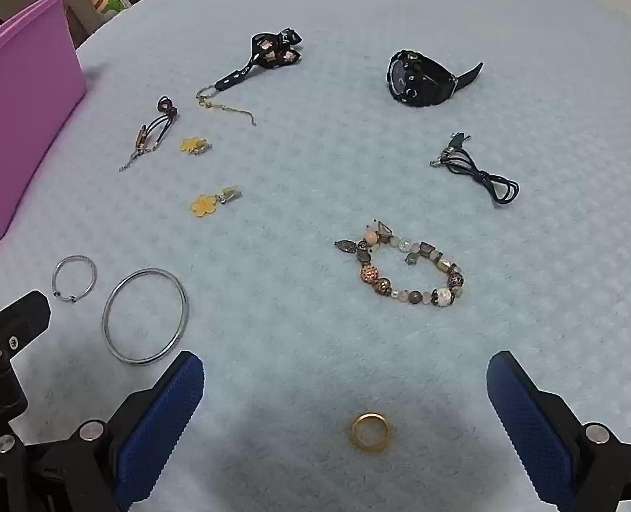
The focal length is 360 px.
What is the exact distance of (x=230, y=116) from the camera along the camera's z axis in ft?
1.10

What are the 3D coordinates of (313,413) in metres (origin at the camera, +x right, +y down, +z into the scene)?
(-0.002, 0.089, 0.188)

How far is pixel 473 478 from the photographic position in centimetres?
15.8

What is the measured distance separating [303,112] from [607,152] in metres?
0.34

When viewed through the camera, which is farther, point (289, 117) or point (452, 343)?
point (289, 117)

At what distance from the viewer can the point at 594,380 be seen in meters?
0.17

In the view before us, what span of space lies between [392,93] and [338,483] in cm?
34.6

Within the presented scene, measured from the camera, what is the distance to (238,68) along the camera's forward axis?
391 millimetres

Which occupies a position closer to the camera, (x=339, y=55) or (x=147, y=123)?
(x=147, y=123)

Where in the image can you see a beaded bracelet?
(401,269)

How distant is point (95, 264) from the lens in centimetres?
25.6

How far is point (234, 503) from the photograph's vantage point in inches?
6.44

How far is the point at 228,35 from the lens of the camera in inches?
17.98

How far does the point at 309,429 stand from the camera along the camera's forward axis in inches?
7.23

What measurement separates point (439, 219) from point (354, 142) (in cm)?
10.4

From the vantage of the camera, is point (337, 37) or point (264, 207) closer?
point (264, 207)

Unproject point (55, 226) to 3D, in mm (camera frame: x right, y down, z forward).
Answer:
(-262, -31, 286)

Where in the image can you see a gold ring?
(369, 430)

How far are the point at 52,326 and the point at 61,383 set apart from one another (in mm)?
51
